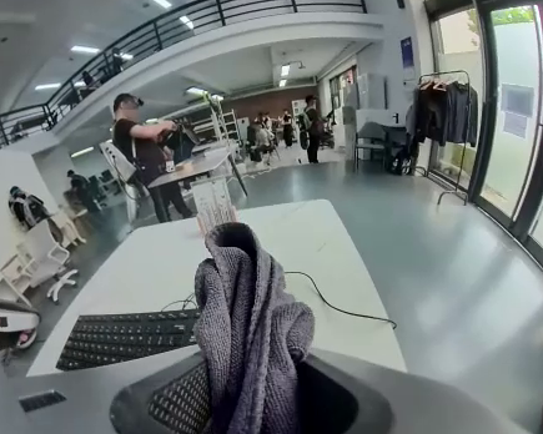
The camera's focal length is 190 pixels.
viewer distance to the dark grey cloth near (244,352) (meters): 0.068
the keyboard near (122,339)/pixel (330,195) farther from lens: pixel (330,195)
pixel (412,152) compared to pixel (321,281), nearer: pixel (321,281)
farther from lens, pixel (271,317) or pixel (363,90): pixel (363,90)
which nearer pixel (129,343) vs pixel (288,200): pixel (129,343)
